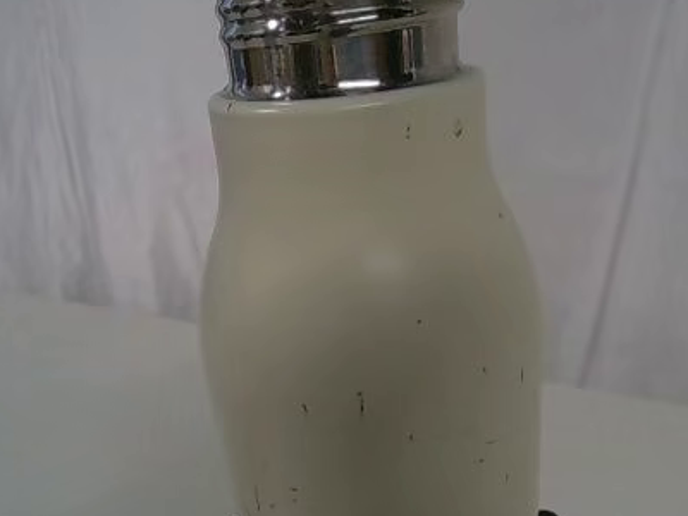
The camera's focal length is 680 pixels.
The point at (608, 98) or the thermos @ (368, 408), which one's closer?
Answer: thermos @ (368, 408)
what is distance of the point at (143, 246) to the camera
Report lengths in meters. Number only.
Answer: 0.690
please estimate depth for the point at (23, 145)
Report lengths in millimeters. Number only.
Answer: 723
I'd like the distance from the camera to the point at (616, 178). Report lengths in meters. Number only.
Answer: 0.464
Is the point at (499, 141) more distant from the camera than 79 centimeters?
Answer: No.
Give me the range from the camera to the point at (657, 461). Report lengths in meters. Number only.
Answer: 0.384
